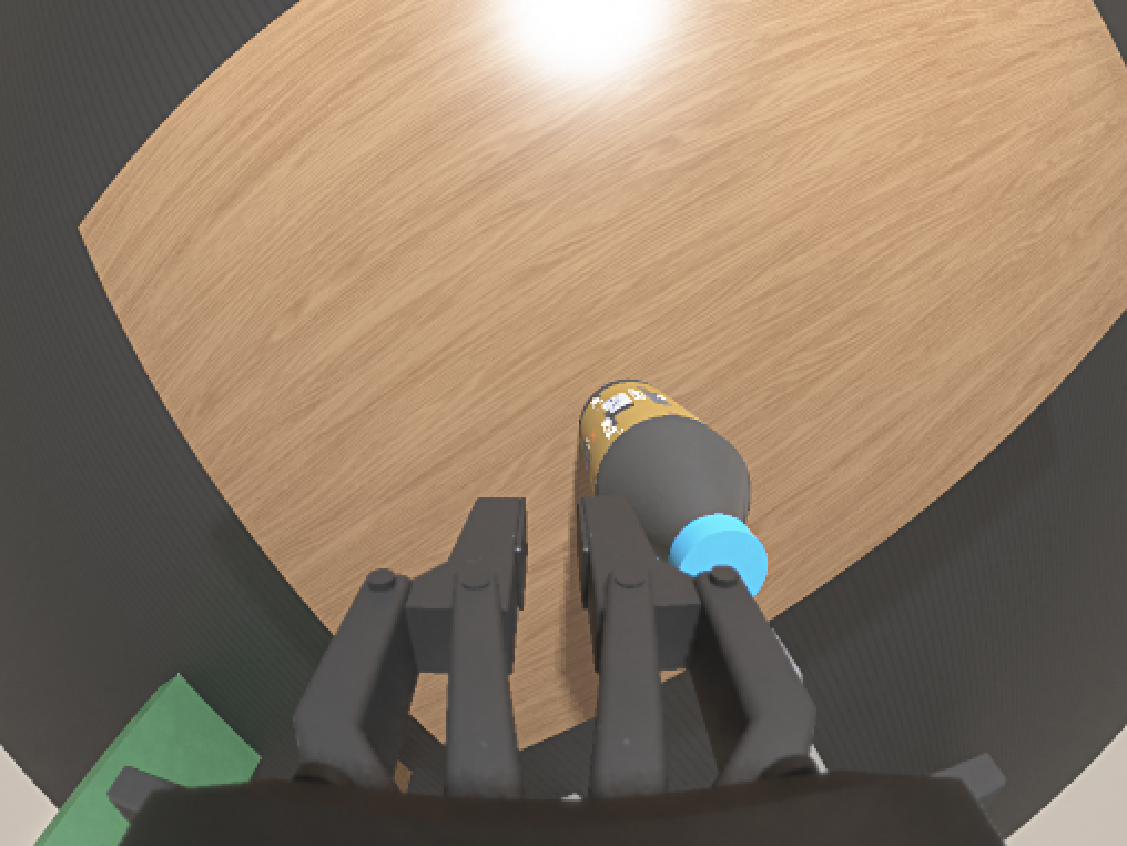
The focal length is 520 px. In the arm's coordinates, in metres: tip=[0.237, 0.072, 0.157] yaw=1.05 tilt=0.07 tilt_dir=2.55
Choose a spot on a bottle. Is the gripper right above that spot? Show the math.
Bottle: at (673, 478)
Going straight down, the gripper lands at: (548, 381)
Error right in the image ≈ 0.044 m
Error up in the image ≈ -0.013 m
Image right, in the arm's axes = (cos(yaw), sin(yaw)) = (cos(1.05), sin(1.05)) = (0.498, 0.867)
Image up, in the arm's axes = (-sin(yaw), cos(yaw)) = (-0.867, 0.498)
Move = error right × image right + error up × image up = 0.044 × (0.498, 0.867) + (-0.013) × (-0.867, 0.498) = (0.033, 0.032) m
Goal = tip + move = (0.237, 0.072) + (0.033, 0.032) = (0.270, 0.104) m
Length of the move = √(0.033² + 0.032²) = 0.046 m
Lined up (within 0.02 m)? 0.046 ≥ 0.02, so no
